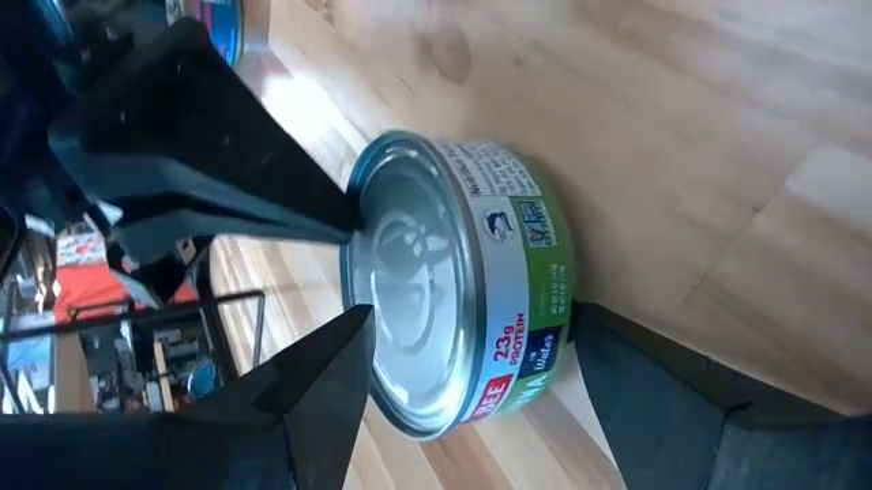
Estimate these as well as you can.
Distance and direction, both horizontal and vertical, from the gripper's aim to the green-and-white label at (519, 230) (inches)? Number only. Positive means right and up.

(+0, +1)

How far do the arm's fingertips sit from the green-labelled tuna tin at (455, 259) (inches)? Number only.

1

